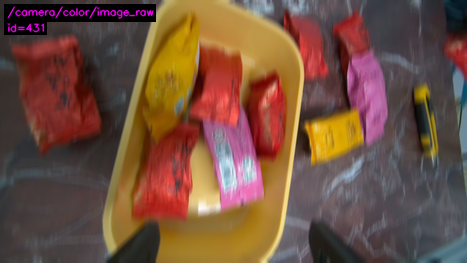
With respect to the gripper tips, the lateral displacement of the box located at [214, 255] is 2.0 cm to the left.
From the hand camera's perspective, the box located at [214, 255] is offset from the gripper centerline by 9.9 cm down.
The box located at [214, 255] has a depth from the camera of 17.8 cm.
